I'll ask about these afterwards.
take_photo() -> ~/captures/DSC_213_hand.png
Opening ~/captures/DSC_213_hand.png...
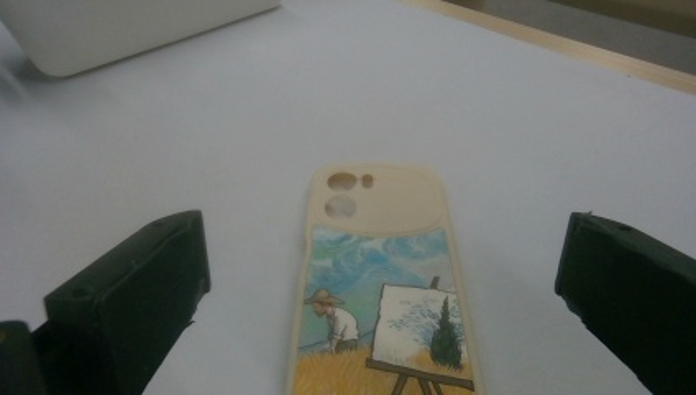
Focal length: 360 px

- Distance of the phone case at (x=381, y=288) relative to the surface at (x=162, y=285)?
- 11.6 centimeters
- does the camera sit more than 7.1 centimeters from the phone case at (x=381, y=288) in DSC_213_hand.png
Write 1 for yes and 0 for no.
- 1
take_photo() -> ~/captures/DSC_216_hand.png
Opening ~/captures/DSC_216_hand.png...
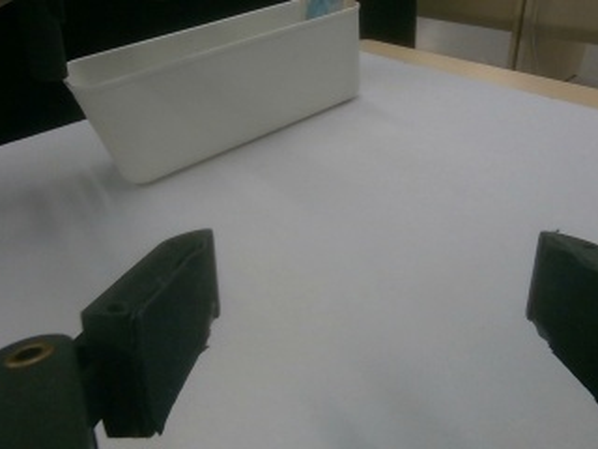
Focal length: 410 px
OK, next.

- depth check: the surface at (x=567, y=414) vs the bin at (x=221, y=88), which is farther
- The bin at (x=221, y=88)
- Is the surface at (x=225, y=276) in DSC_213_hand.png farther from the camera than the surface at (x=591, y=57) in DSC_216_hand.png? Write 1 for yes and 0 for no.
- 0
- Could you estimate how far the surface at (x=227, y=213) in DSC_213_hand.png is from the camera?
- 22.0 centimeters
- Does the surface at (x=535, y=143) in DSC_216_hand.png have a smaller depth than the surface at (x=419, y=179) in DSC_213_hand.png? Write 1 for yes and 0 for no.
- 0
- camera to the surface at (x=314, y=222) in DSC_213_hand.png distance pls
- 19.8 centimeters
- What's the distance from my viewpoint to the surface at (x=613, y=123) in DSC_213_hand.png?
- 28.4 centimeters
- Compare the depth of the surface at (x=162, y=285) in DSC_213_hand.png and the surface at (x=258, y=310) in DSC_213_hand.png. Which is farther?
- The surface at (x=258, y=310) in DSC_213_hand.png
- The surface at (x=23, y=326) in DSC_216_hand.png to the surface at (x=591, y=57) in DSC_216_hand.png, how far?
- 271.3 centimeters
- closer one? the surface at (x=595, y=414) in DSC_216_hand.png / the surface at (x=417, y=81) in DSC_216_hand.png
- The surface at (x=595, y=414) in DSC_216_hand.png
